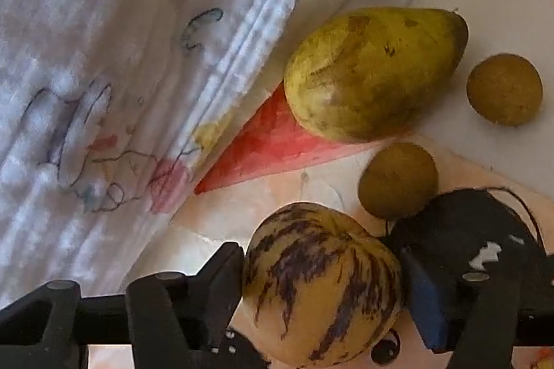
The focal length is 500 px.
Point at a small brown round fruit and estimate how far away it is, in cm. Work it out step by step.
Position in the image: (400, 178)
Edge pixels: (369, 212), (427, 152)
Size in pixels = sqrt((427 - 369)^2 + (212 - 152)^2) = 83 px
Physical size ≈ 3.0 cm
Distance = focal length * physical size / size in pixels = 500 * 3.0 / 83 = 18.1 cm
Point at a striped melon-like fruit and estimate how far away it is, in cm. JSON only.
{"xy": [322, 287], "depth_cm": 11.6}
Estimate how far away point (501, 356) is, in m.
0.07
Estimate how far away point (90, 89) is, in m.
0.14
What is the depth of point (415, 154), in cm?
17.4
